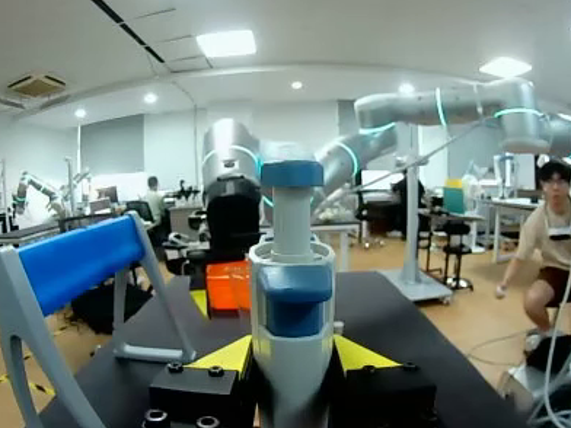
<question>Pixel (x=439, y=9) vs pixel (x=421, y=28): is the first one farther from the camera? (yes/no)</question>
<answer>no</answer>
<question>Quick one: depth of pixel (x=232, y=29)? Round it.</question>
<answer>about 9 ft</answer>
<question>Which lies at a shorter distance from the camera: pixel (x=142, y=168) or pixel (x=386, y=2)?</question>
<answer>pixel (x=386, y=2)</answer>
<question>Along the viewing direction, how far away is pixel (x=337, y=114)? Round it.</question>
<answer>about 18 ft</answer>
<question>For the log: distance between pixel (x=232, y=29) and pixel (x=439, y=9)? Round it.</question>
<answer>about 7 ft</answer>
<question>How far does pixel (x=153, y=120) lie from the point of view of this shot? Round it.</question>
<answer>about 18 ft</answer>
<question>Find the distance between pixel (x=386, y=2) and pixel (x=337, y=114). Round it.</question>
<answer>about 11 ft</answer>
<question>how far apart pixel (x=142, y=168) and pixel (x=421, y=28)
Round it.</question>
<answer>about 17 ft</answer>
